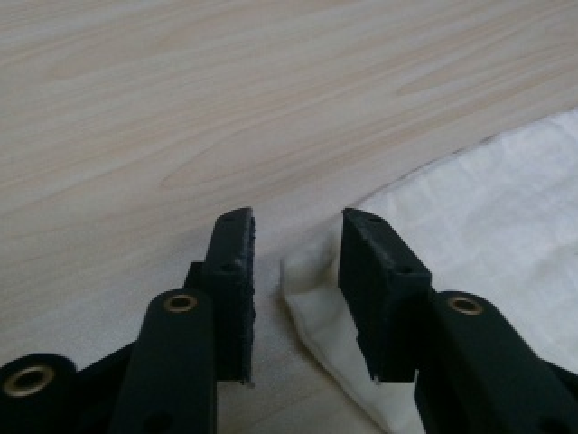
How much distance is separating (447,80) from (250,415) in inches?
5.92

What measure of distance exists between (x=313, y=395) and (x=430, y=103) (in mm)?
120

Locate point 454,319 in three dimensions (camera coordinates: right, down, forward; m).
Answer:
(0.027, 0.017, 0.067)

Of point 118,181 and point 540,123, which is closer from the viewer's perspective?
point 118,181

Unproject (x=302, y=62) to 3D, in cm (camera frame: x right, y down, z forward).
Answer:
(0.6, -6.5, 16.6)

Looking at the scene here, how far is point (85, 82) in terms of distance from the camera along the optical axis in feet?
0.48

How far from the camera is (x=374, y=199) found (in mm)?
134

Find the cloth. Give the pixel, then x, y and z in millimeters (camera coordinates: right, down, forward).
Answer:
(531, 208), at (83, -3, 139)

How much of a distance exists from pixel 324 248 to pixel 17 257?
0.302 ft

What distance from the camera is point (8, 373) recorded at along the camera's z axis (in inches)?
2.15

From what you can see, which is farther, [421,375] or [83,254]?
[83,254]

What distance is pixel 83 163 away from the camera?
0.13 m

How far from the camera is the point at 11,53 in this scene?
0.498 feet

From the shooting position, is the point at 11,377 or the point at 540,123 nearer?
the point at 11,377

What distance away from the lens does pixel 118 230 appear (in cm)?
11.8

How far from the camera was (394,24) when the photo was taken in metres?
0.19

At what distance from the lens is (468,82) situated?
0.17 m
